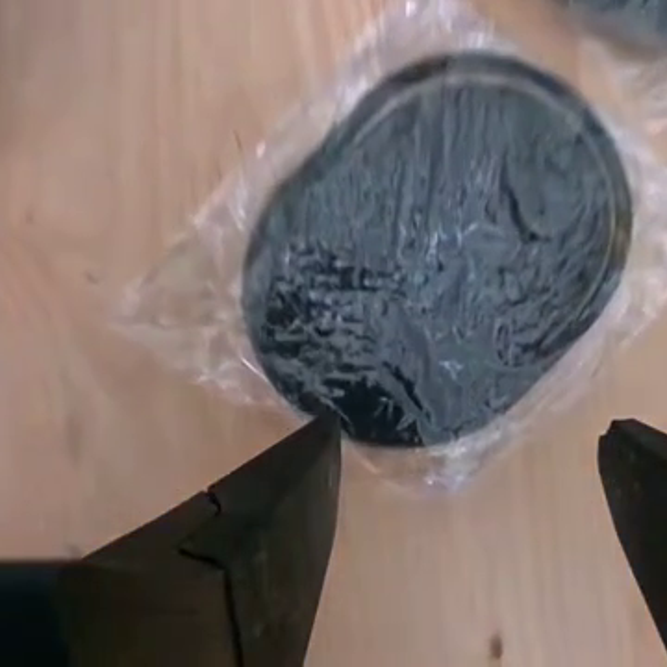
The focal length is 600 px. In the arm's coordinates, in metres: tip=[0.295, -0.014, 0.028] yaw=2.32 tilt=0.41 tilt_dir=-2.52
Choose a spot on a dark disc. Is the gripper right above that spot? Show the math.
Dark disc: pixel (438, 247)
Where the gripper would land: (449, 422)
Gap right in the image ≈ -0.003 m
Gap up in the image ≈ 0.041 m
Image right, in the arm's axes = (cos(yaw), sin(yaw)) = (cos(2.32), sin(2.32)) = (-0.681, 0.732)
Image up, in the arm's axes = (-sin(yaw), cos(yaw)) = (-0.732, -0.681)
Move = gap right × image right + gap up × image up = -0.003 × (-0.681, 0.732) + 0.041 × (-0.732, -0.681) = (-0.028, -0.030) m
Target = tip + move = (0.295, -0.014) + (-0.028, -0.030) = (0.267, -0.044) m
Distance to move = √((-0.028)² + (-0.030)²) = 0.041 m
Lined up (within 0.02 m)? 0.041 ≥ 0.02, so no
